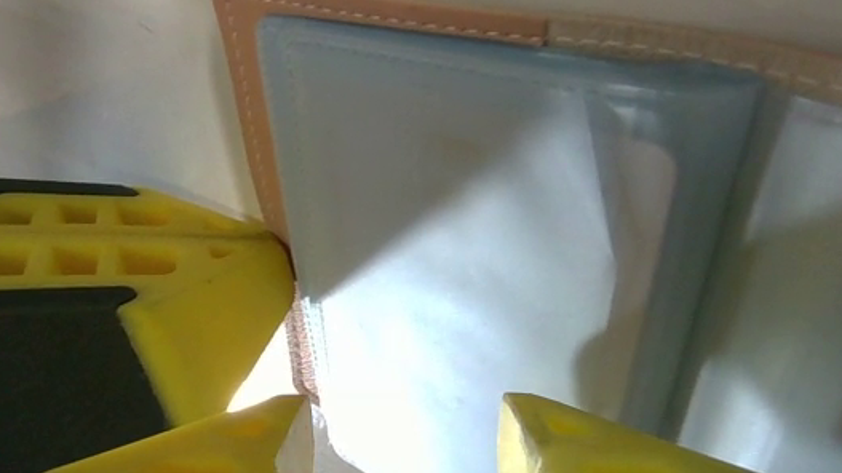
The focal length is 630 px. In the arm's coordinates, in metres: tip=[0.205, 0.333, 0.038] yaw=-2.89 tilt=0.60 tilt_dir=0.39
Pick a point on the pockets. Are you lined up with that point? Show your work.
Pockets: at (433, 234)
Spot straight below the gripper: (455, 366)
Offset right in the image ≈ -0.005 m
Offset up in the image ≈ 0.025 m
Image right, in the arm's axes = (cos(yaw), sin(yaw)) = (cos(-2.89), sin(-2.89)) = (-0.969, -0.249)
Image up, in the arm's axes = (-sin(yaw), cos(yaw)) = (0.249, -0.969)
Move = offset right * image right + offset up * image up = -0.005 * (-0.969, -0.249) + 0.025 * (0.249, -0.969) = (0.011, -0.023) m
Goal = tip + move = (0.205, 0.333) + (0.011, -0.023) = (0.216, 0.310) m
Length of the move = sqrt(0.011^2 + (-0.023)^2) = 0.025 m
Lined up (within 0.02 m)? 0.025 >= 0.02, so no
